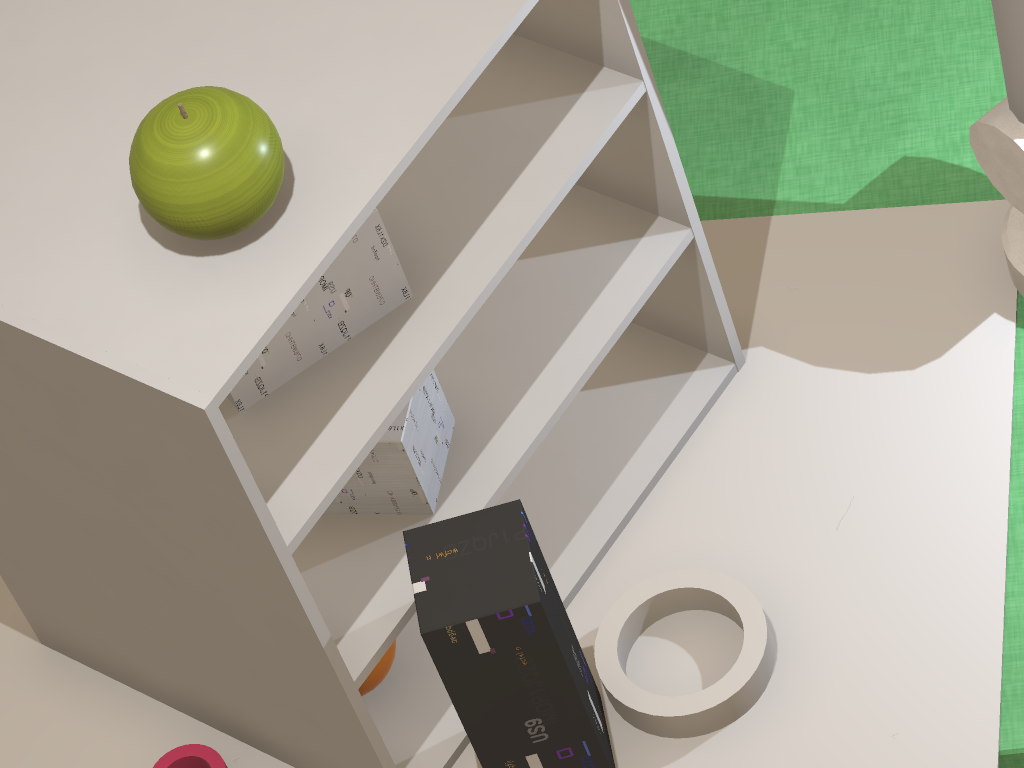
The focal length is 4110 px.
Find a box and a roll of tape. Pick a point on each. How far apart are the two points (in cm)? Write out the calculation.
Box: pixel (505, 642), depth ~ 224.9 cm
Roll of tape: pixel (703, 703), depth ~ 237.7 cm
Gap across the image ~ 12.2 cm
Depth gap = 237.7 - 224.9 = 12.8 cm
Straight-line distance = sqrt(gap across the image**2 + depth gap**2) = sqrt(12.2**2 + 12.8**2) = 17.7 cm
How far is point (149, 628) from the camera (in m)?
2.405
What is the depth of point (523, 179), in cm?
231.1
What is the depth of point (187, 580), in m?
2.302
